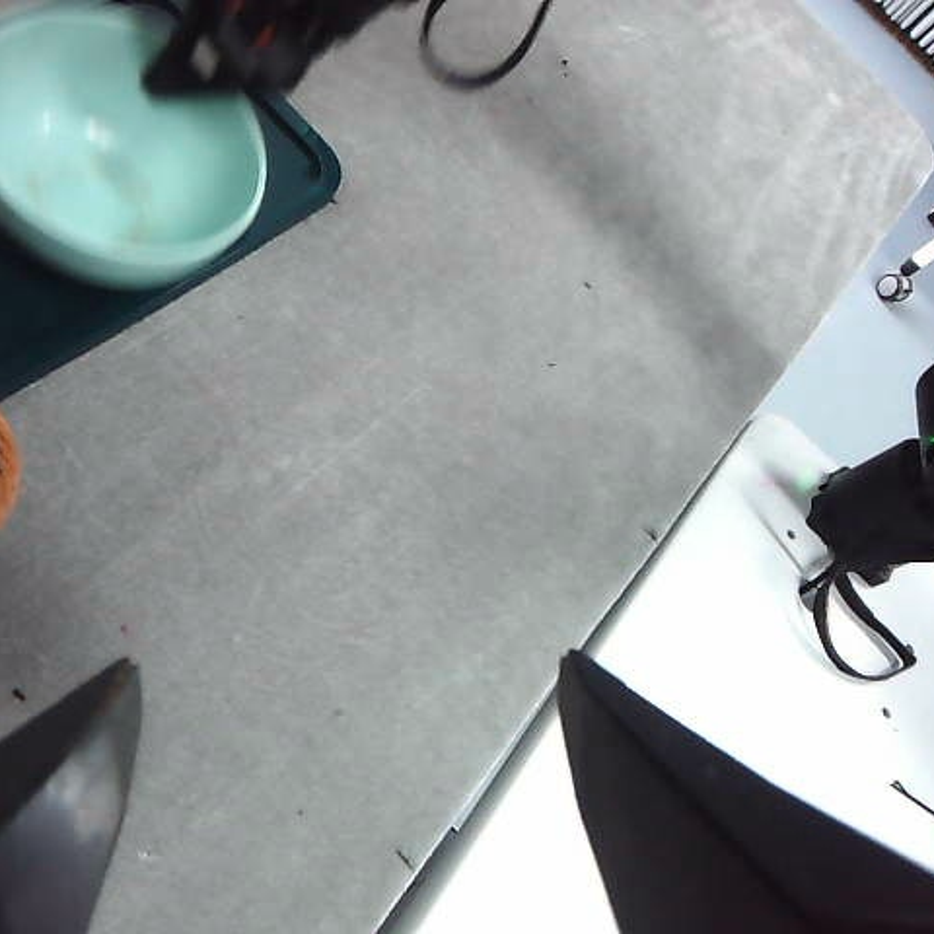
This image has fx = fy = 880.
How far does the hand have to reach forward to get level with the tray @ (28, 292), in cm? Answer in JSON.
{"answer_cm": 28.1}
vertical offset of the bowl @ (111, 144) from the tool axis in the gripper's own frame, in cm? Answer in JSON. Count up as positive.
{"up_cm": 6.8}
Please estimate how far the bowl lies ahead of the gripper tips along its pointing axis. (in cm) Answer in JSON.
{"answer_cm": 33.4}
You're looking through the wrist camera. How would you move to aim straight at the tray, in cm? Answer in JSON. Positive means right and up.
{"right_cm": -14.2, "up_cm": 0.8}
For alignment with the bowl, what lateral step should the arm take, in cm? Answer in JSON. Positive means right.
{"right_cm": -11.3}
